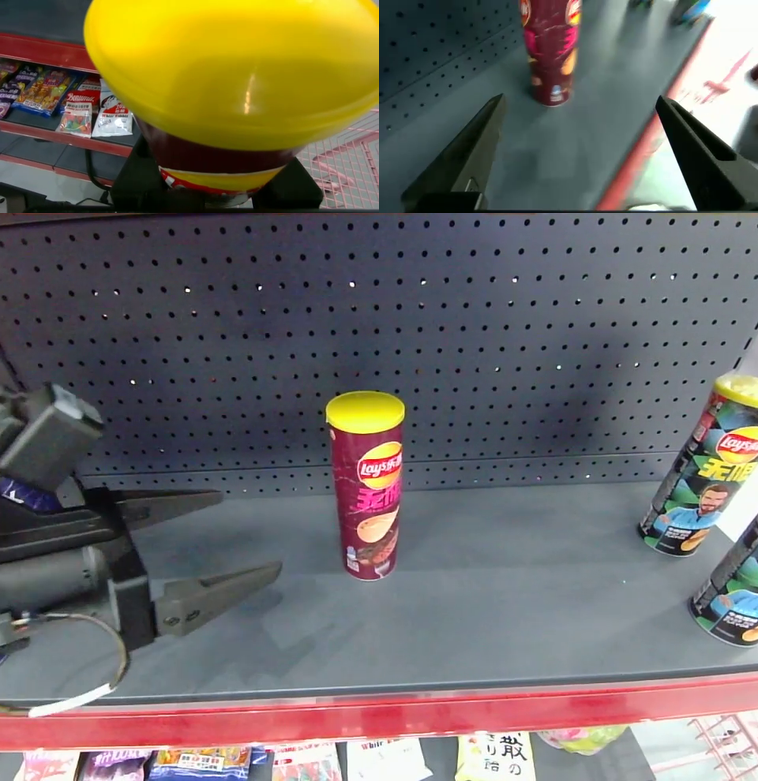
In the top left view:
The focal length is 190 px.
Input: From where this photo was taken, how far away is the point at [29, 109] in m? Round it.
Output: 0.68 metres.
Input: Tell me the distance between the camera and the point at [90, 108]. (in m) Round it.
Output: 0.66 metres.
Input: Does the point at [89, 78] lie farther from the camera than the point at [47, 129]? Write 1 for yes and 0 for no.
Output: 1
